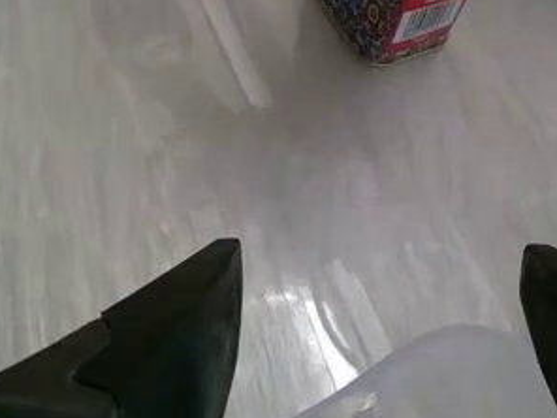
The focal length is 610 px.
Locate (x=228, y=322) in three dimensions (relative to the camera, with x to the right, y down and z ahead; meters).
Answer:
(-0.008, 0.018, 0.098)

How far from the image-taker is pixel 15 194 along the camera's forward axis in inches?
8.59

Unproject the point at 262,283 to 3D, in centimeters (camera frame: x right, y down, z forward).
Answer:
(-0.5, 2.5, 21.2)

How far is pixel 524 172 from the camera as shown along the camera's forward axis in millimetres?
243

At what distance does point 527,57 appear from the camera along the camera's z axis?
0.271 meters

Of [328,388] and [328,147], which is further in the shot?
[328,147]

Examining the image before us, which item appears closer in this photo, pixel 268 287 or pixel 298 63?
pixel 268 287

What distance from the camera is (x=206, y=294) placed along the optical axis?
0.283 ft

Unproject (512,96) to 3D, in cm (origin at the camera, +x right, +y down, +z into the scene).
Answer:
(10.3, -4.9, 26.0)

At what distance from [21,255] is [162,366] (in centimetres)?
15.4

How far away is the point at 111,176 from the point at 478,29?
0.581ft

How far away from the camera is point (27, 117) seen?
9.13 inches

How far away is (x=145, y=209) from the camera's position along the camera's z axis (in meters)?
0.220

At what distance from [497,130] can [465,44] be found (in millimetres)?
48

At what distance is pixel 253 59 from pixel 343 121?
0.047 meters

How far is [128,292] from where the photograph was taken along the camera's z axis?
207mm

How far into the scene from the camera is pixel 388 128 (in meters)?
0.246

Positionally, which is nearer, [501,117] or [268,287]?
[268,287]

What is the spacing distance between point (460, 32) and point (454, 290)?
0.126 m

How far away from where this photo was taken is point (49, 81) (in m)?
0.240

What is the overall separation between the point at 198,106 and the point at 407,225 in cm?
9.3
